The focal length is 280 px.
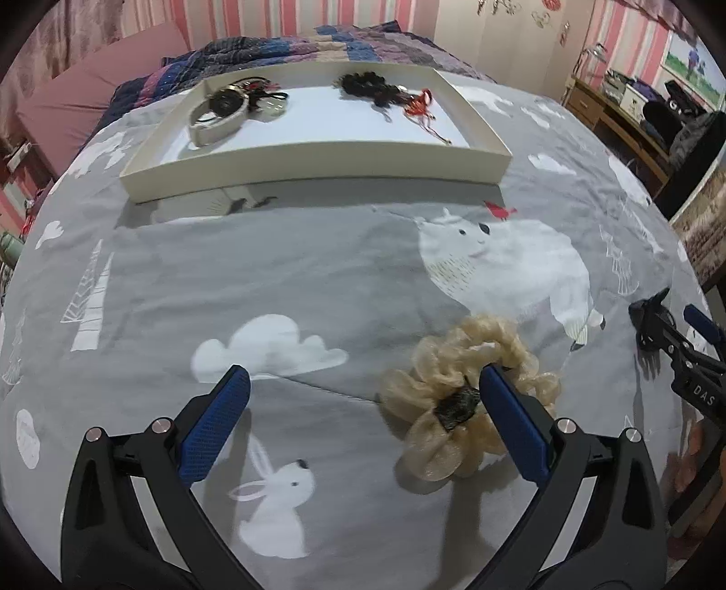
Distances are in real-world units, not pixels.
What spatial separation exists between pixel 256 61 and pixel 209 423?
166.3 cm

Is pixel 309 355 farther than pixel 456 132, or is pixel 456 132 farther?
pixel 456 132

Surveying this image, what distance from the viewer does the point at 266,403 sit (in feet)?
0.401

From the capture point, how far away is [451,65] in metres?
1.070

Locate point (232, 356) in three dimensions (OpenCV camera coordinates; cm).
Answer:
(-6.8, 3.5, 13.2)

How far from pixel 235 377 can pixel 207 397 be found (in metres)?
0.019

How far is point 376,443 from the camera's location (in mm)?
116

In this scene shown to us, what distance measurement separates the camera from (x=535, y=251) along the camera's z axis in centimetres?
18.2

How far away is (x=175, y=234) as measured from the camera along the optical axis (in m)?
0.168

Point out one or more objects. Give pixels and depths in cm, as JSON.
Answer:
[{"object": "red tasselled ornament", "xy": [420, 107], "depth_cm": 26.6}]

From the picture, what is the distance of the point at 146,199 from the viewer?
0.181 m

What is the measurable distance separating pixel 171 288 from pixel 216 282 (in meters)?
0.033

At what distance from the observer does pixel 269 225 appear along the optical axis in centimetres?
17.5

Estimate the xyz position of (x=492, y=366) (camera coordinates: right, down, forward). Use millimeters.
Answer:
(52, 31, 102)

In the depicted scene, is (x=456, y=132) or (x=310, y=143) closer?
(x=310, y=143)

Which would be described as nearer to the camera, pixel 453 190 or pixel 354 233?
pixel 354 233

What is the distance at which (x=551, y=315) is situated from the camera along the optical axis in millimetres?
156

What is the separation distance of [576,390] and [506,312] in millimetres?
73
